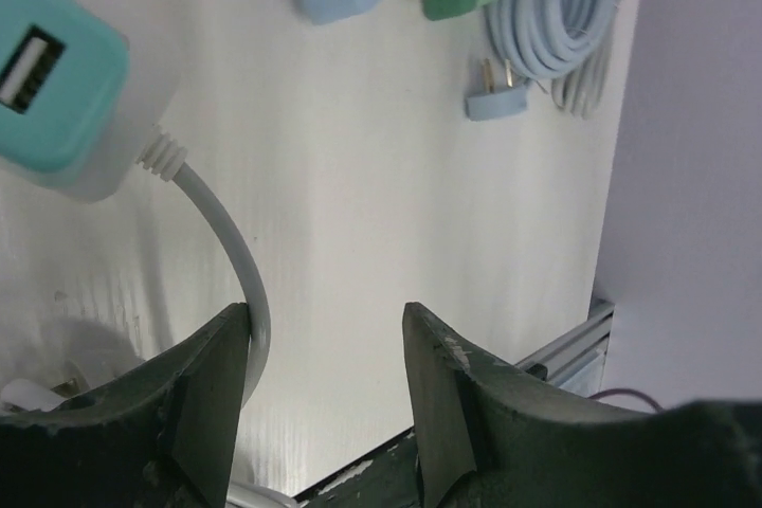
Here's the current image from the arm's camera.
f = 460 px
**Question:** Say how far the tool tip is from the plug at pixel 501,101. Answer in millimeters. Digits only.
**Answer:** 209

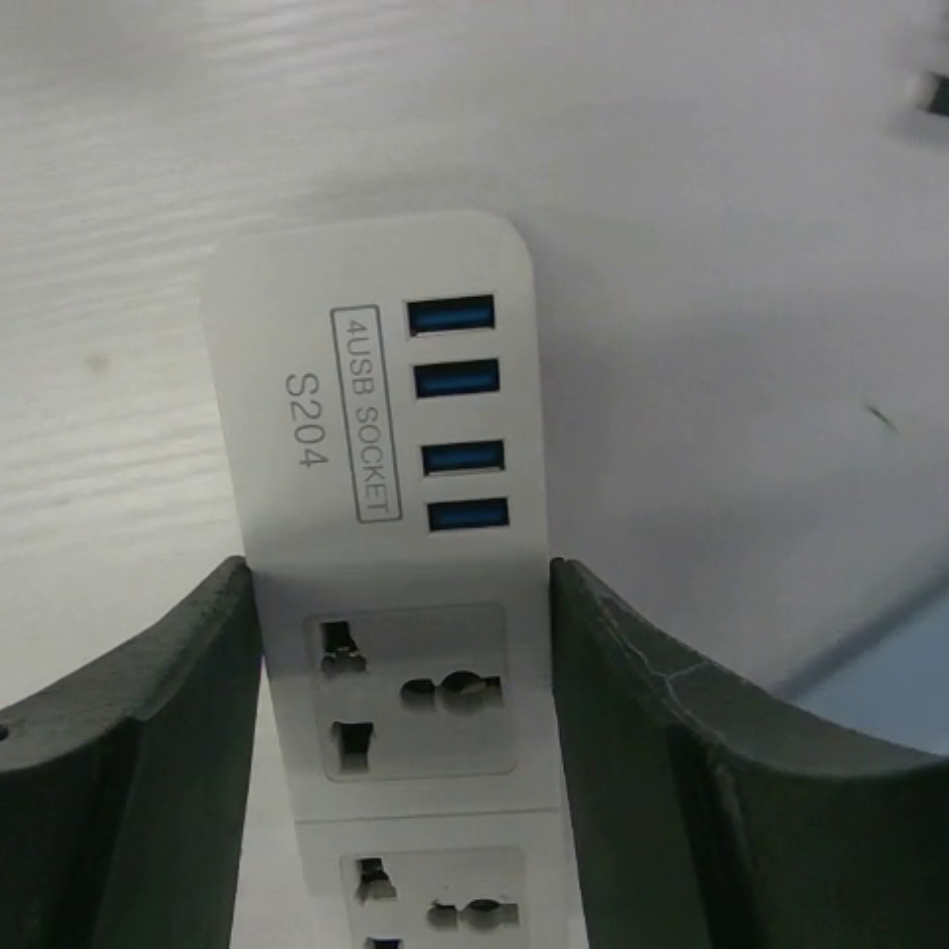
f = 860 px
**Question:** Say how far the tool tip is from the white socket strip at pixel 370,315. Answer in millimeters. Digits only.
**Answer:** 47

